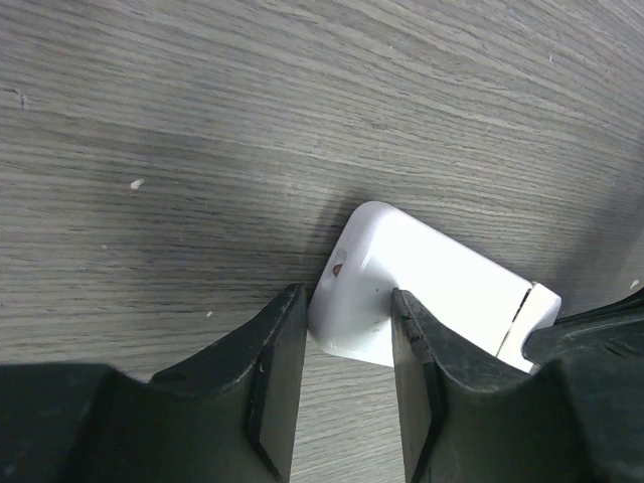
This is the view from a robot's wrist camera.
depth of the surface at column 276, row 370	0.099 m
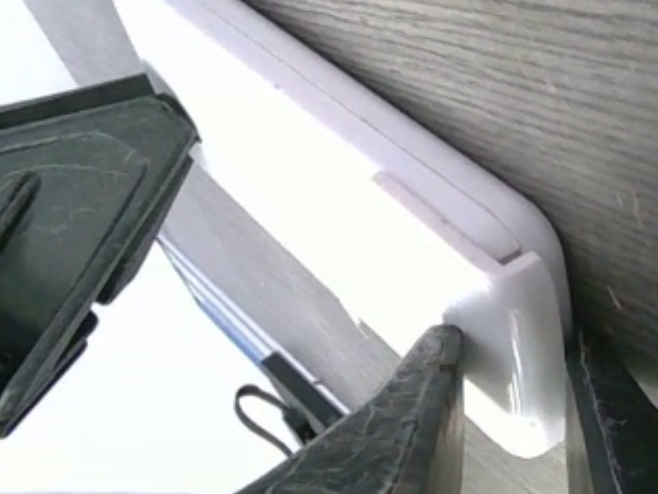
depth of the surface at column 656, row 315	0.120 m
